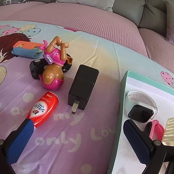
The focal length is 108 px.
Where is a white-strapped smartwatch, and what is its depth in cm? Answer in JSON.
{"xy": [141, 109], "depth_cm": 12.9}
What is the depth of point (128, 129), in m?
0.092
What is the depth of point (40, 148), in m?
0.116
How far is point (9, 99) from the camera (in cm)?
14.8
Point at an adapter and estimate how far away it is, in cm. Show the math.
Location: (83, 87)
Edge pixels: (70, 86), (90, 94)
Size in pixels = sqrt((90 - 70)^2 + (94 - 86)^2) = 22 px
Real size: about 2.7 cm
Depth = focal length * real size / size in pixels = 108 * 2.7 / 22 = 13.3 cm
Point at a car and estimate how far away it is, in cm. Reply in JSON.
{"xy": [36, 68], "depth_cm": 16.3}
